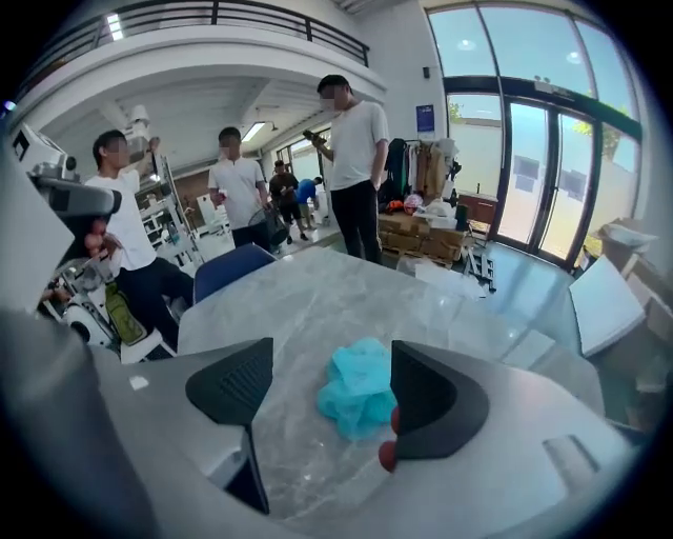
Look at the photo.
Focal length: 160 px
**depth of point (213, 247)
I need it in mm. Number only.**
3550

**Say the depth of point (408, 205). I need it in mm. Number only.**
1846

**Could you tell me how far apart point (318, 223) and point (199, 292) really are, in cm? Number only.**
377.9

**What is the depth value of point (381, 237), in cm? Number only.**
195.3

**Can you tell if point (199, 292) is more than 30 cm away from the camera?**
yes

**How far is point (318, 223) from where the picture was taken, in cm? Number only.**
406.7

